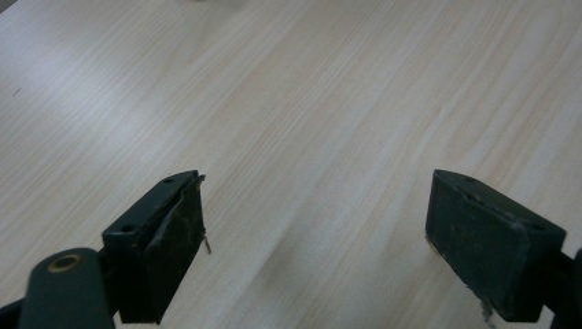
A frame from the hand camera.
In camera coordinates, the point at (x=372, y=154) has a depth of 14 cm.
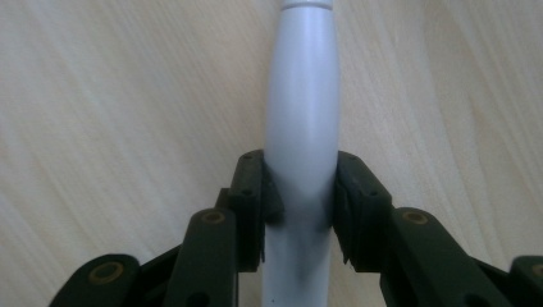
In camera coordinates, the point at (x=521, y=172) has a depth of 13 cm.
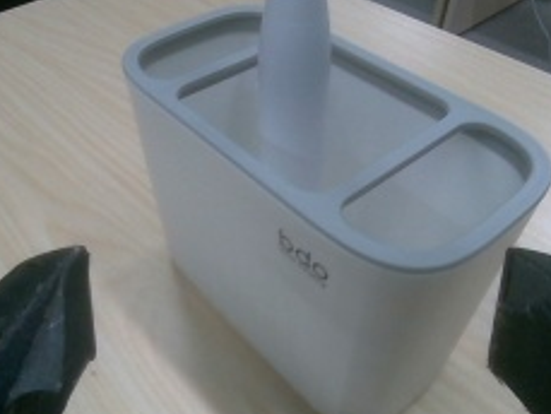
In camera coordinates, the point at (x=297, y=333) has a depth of 18 cm.
